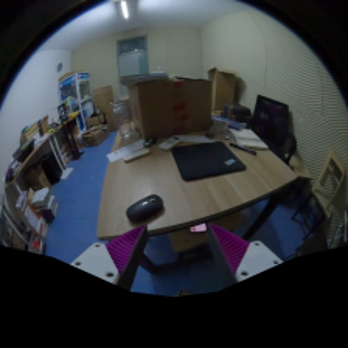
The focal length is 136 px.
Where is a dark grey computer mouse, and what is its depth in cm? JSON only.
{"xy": [145, 206], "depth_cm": 32.7}
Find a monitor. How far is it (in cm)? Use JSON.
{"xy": [272, 123], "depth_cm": 119.4}
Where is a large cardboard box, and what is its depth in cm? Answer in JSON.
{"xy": [168, 106], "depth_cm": 61.1}
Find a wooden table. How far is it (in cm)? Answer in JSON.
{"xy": [233, 190], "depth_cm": 39.2}
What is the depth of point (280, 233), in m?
0.843
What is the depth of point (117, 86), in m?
2.878
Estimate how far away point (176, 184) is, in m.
0.428
